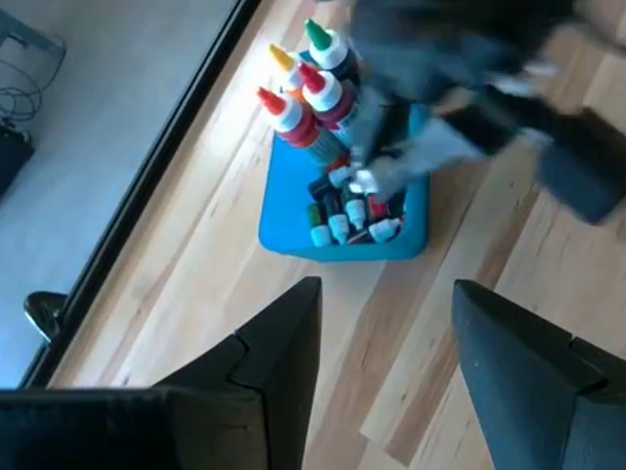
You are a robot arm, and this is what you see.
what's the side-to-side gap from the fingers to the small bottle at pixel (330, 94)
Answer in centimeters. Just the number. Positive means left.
2.8
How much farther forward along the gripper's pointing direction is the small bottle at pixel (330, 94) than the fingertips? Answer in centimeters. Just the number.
25.5
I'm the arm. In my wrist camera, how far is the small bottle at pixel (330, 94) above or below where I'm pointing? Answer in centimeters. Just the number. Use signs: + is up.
3.1
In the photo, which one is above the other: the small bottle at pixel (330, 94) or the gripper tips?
the small bottle at pixel (330, 94)
